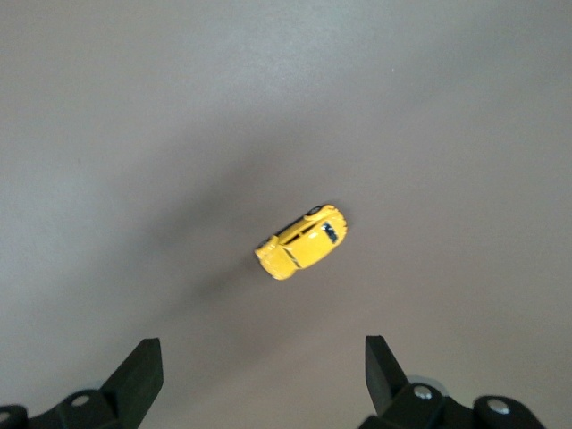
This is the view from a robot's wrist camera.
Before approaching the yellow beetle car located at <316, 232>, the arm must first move 44 mm right and 16 mm up.
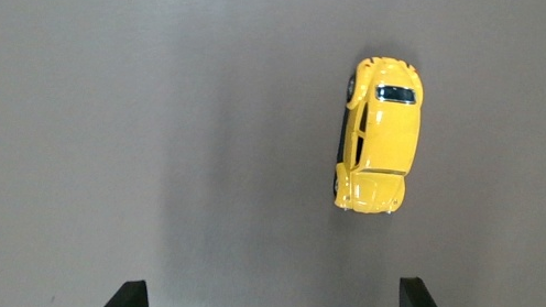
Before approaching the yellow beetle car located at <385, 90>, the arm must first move 64 mm right and 72 mm up.
